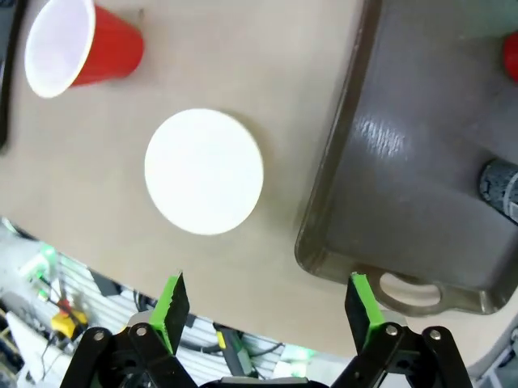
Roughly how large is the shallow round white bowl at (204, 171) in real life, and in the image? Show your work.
Real size ≈ 11.4 cm
Edge pixels: (203, 108), (203, 234)
Size in pixels = 234 - 108 = 126 px
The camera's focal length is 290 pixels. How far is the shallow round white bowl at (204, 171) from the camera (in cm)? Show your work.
Depth = focal length * real size / size in pixels = 290 * 11.4 / 126 = 26.2 cm
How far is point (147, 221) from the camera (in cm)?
33.8
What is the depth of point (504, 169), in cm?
20.7
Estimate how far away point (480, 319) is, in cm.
30.2
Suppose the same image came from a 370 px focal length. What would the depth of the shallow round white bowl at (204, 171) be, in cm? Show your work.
Depth = focal length * real size / size in pixels = 370 * 11.4 / 126 = 33.5 cm
